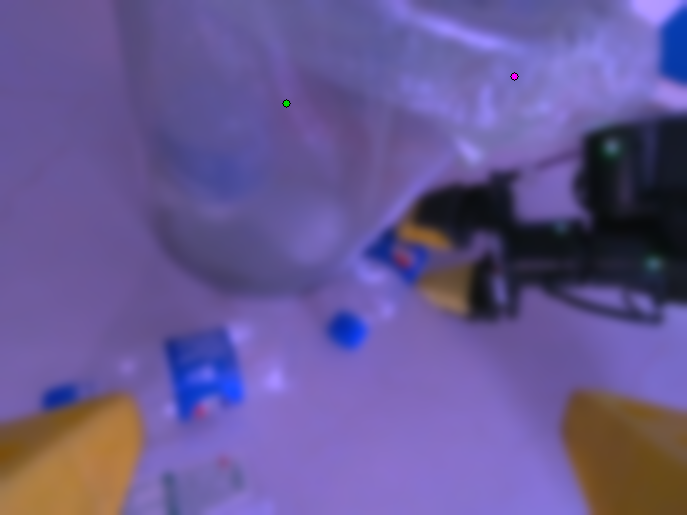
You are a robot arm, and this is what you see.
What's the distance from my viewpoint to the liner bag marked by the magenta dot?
16.5 cm
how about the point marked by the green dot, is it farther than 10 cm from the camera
yes
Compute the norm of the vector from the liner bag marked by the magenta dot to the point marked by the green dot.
9.3 cm
